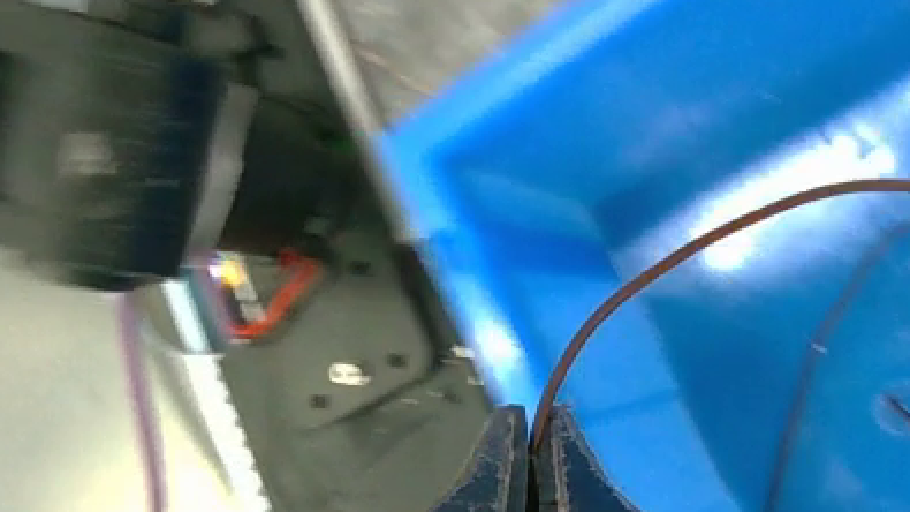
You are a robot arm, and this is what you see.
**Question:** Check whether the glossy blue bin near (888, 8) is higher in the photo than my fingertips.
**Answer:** Yes.

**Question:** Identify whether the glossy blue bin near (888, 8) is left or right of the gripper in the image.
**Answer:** Should be right.

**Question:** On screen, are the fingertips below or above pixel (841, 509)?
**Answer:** In the photo, the fingertips are above pixel (841, 509).

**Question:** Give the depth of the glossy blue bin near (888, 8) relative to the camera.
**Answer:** About 24.4 centimeters.

